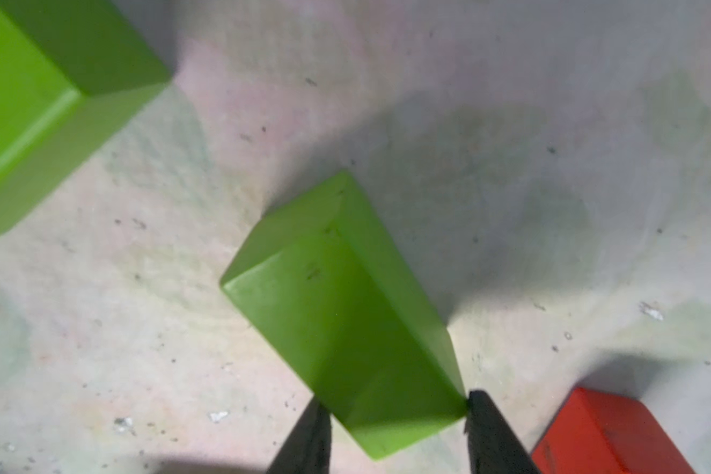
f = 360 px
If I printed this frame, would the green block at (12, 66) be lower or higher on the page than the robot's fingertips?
Higher.
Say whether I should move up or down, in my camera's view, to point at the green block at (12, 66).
Up.
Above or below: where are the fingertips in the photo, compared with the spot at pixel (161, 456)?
Above.
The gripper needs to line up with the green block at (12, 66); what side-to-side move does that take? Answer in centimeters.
Left by 5.8 centimeters.
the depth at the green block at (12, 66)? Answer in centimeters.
5.5 centimeters.
